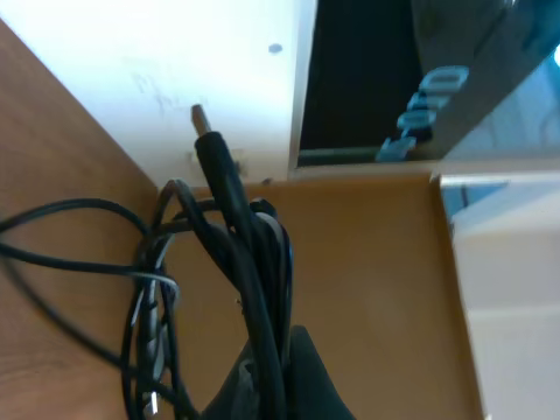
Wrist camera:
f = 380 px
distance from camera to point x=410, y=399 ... 0.90 meters
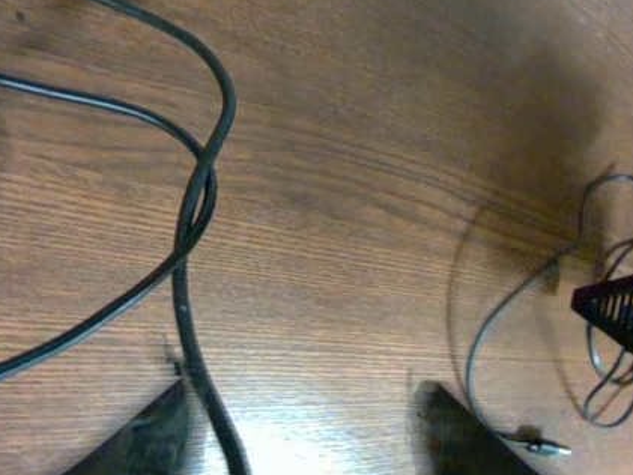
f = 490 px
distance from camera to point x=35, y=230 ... 0.16 meters
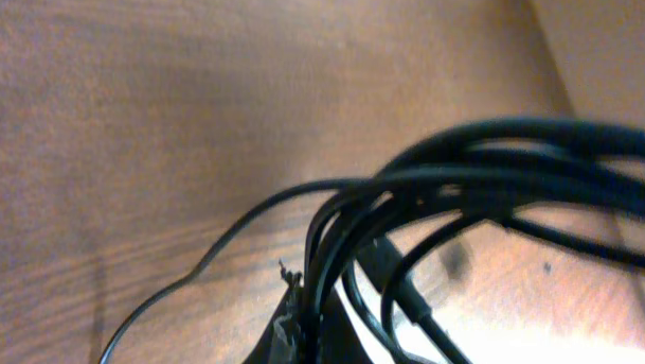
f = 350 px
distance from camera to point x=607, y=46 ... 0.67 meters
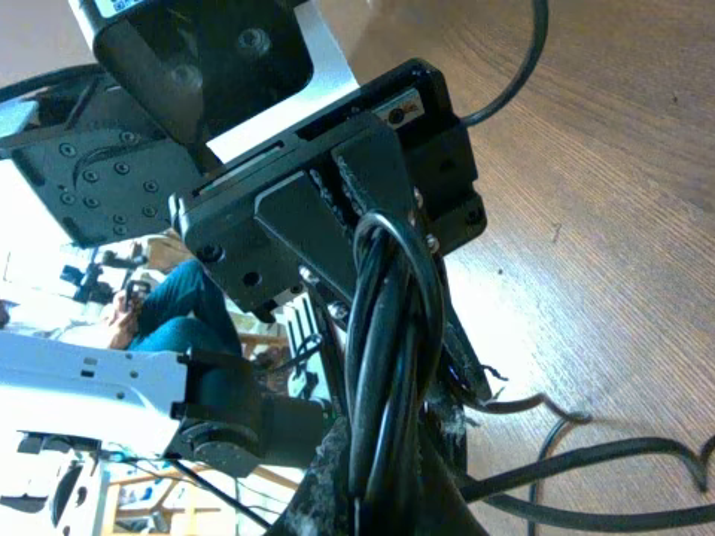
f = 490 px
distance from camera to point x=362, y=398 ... 0.07 meters
